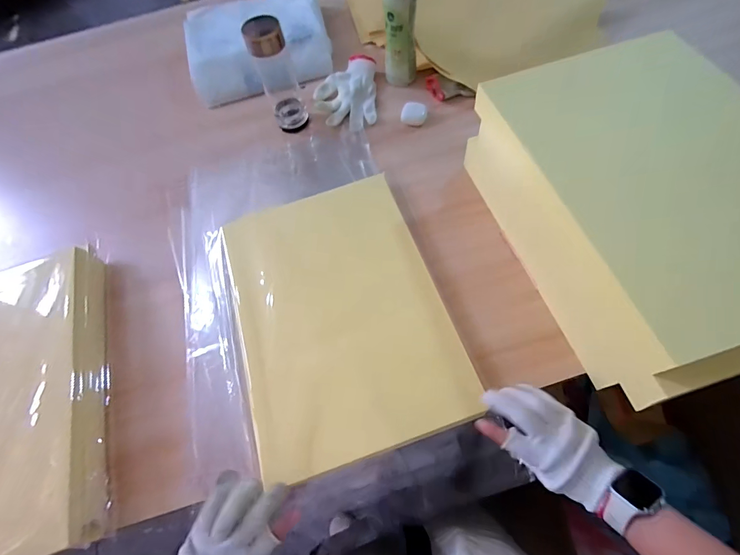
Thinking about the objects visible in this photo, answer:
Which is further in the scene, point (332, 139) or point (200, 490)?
point (332, 139)

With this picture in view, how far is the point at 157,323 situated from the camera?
1.951 ft

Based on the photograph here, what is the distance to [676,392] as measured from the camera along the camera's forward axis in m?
0.340

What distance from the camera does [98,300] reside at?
0.573 m

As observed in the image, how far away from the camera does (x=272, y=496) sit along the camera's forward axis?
1.338ft

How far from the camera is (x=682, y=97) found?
0.464m

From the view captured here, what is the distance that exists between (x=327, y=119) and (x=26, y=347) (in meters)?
0.638

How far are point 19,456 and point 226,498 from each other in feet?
1.236

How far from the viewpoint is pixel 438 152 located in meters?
0.660

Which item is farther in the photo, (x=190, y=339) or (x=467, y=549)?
(x=190, y=339)

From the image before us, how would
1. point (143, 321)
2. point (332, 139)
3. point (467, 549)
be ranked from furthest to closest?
point (332, 139)
point (143, 321)
point (467, 549)

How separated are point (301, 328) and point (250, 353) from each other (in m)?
0.082

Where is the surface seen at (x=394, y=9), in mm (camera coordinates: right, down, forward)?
(43, -468, 614)

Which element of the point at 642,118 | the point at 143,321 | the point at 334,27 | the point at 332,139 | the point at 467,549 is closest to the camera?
the point at 467,549

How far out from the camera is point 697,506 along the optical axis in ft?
2.402

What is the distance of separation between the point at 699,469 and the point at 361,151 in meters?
1.008

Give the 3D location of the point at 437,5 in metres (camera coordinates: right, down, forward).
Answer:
(0.128, -0.512, 0.662)

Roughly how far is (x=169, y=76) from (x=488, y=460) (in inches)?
46.25

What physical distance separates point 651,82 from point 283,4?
79.1cm

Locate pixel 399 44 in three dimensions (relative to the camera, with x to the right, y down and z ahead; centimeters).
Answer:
(5.5, -44.4, 67.0)

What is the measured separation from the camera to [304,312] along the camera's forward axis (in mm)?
508

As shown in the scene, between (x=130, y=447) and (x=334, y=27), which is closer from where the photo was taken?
(x=130, y=447)

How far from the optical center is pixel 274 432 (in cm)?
45.4
